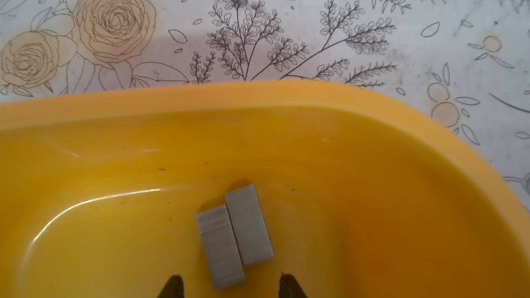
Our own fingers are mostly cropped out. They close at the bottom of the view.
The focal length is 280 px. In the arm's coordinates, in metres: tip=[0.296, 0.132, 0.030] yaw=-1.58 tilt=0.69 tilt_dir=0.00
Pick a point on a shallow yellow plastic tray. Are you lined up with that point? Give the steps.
Shallow yellow plastic tray: at (10, 210)
Where the gripper would land if lowered vertically: (228, 281)
Gap right in the picture ≈ -0.074 m
Gap up in the picture ≈ 0.026 m
Picture right, in the arm's axes = (cos(yaw), sin(yaw)) = (cos(-1.58), sin(-1.58)) = (-0.009, -1.000)
Picture up, in the arm's axes = (-sin(yaw), cos(yaw)) = (1.000, -0.009)
Move = gap right * picture right + gap up * picture up = -0.074 * (-0.009, -1.000) + 0.026 * (1.000, -0.009) = (0.027, 0.074) m
Target = tip + move = (0.296, 0.132) + (0.027, 0.074) = (0.323, 0.206) m
Length of the move = sqrt(0.027^2 + 0.074^2) = 0.079 m
Lined up (within 0.02 m)? 0.079 >= 0.02, so no
